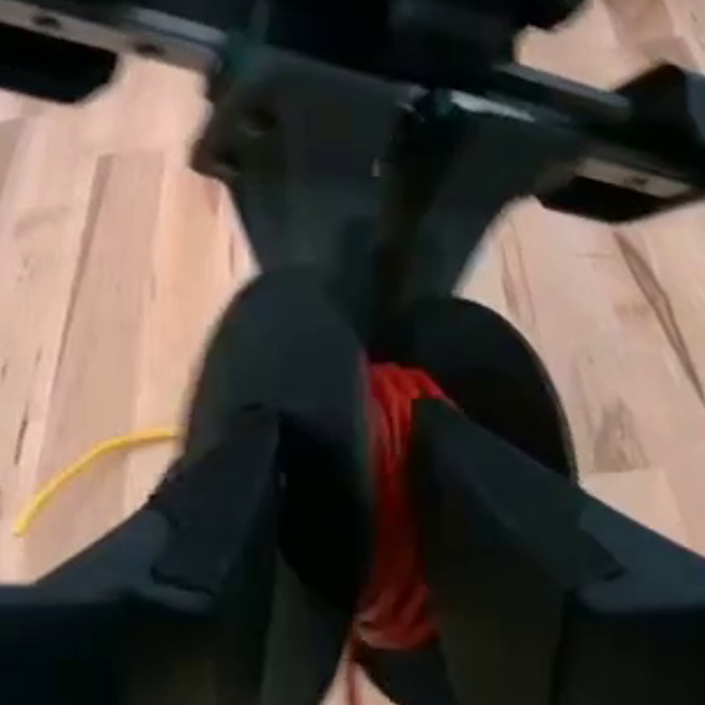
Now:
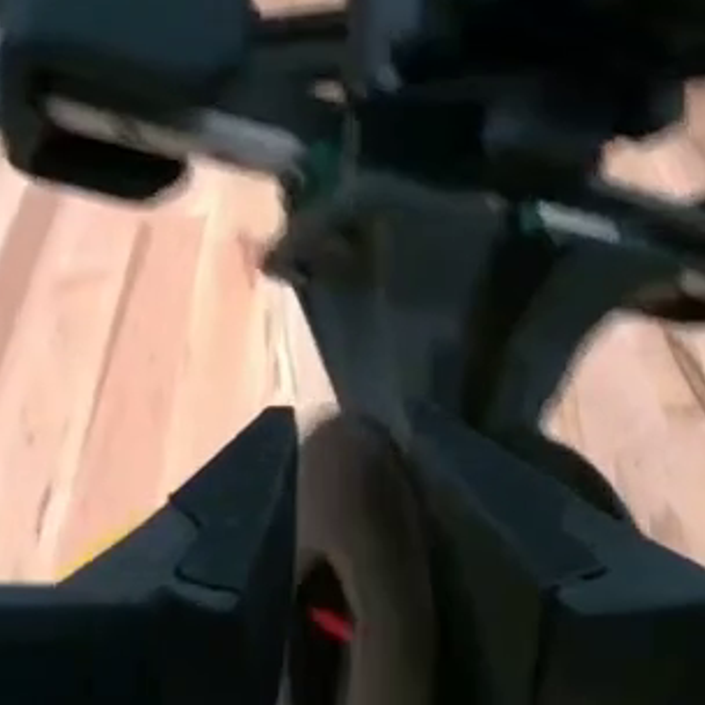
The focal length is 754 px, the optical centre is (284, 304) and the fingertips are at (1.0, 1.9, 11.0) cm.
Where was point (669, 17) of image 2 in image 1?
out of view
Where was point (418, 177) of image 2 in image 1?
[329, 61]
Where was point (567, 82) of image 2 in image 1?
out of view
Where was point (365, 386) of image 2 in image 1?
[287, 270]
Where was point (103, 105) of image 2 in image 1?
out of view
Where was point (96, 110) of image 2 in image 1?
[13, 2]
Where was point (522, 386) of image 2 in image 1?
[434, 263]
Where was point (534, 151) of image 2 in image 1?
[437, 30]
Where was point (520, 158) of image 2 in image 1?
[425, 39]
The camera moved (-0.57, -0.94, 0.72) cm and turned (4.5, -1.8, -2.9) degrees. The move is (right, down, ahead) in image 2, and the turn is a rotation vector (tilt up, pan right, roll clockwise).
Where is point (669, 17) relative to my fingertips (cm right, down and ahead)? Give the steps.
Match in image 1: out of view, so can't triangulate
Depth by eye ≈ 11.7 cm
Right of the camera = (x - centre x) · depth / focal length = (669 - 284) · 11.7 / 754 = 6.0 cm
Down from the camera = (y - centre y) · depth / focal length = (17 - 304) · 11.7 / 754 = -4.5 cm
From the fingertips = (right, down, depth) - fingertips = (6.0, -4.5, 11.7) - (1.0, 1.9, 11.0) = (5.0, -6.4, 0.7) cm
Would the fingertips close on that exact spot? no
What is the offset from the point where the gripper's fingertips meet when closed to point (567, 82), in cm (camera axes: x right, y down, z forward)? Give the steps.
Match in image 1: out of view, so can't triangulate
Depth by eye ≈ 14.1 cm
Right of the camera = (x - centre x) · depth / focal length = (567 - 284) · 14.1 / 754 = 5.3 cm
Down from the camera = (y - centre y) · depth / focal length = (82 - 304) · 14.1 / 754 = -4.2 cm
From the fingertips = (right, down, depth) - fingertips = (5.3, -4.2, 14.1) - (1.0, 1.9, 11.0) = (4.3, -6.1, 3.1) cm
Would the fingertips close on that exact spot? no
